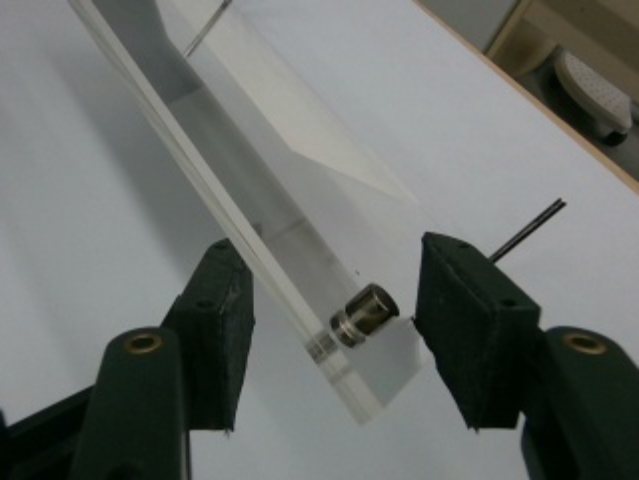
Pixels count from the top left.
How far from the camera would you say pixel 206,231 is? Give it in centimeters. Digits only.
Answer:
24.6
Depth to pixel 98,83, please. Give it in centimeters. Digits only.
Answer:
28.7
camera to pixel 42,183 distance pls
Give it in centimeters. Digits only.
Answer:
23.3
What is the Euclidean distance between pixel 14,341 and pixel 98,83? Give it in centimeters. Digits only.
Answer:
18.2
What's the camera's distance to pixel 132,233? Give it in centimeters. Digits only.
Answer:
23.2
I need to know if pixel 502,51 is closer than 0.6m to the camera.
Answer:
Nope.
